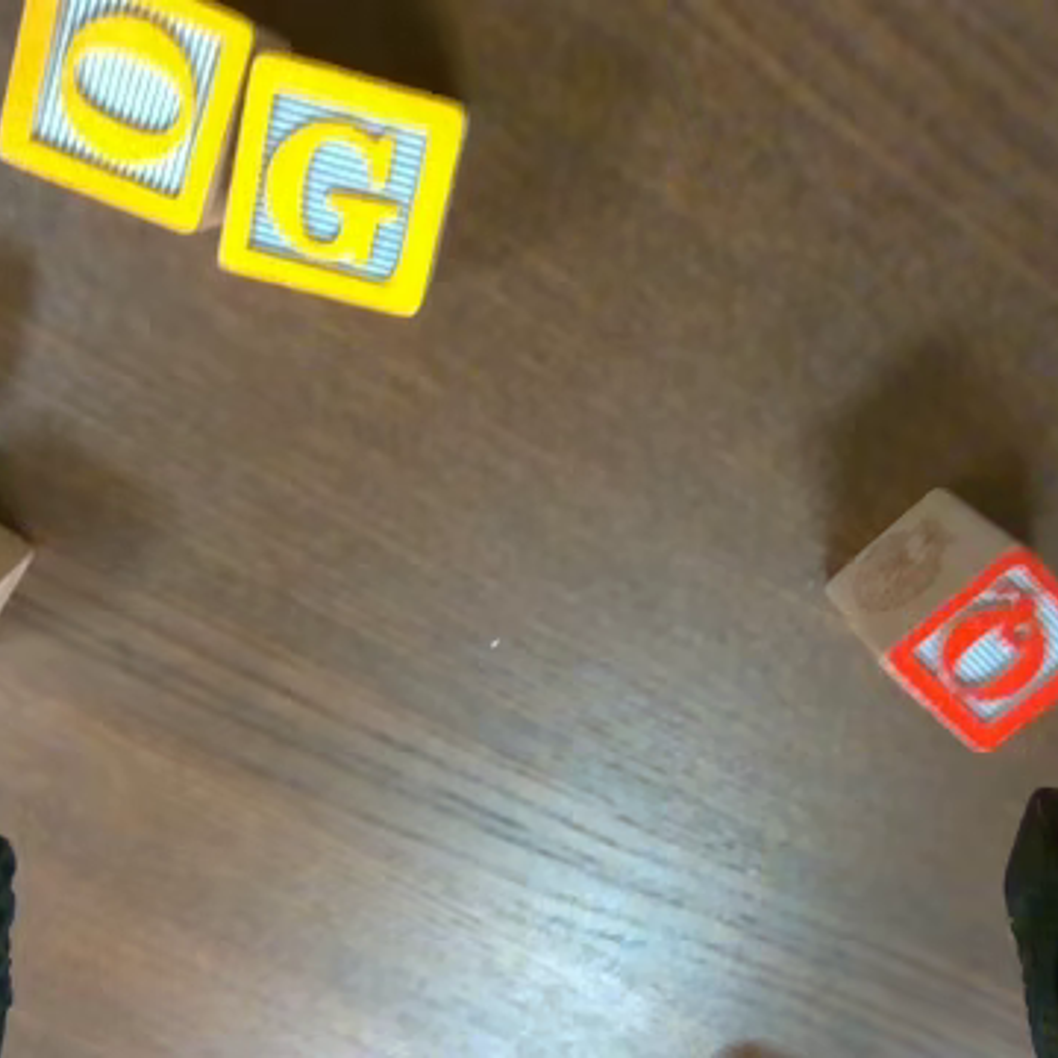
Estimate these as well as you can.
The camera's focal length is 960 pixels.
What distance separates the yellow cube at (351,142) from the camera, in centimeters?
14 cm from the camera.
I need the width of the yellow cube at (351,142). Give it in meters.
Roughly 0.03 m.
